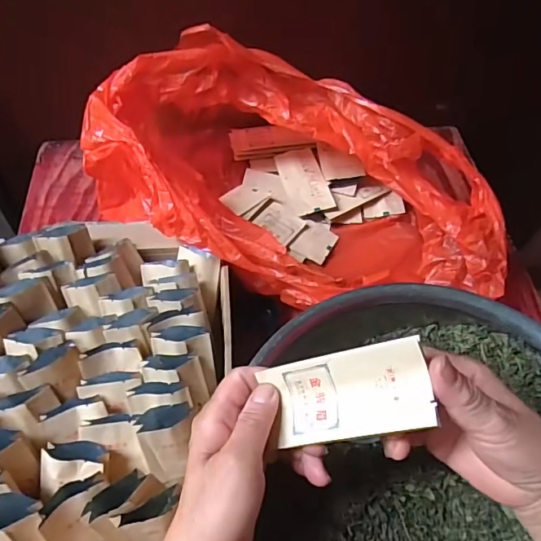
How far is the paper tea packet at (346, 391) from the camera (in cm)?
29.4
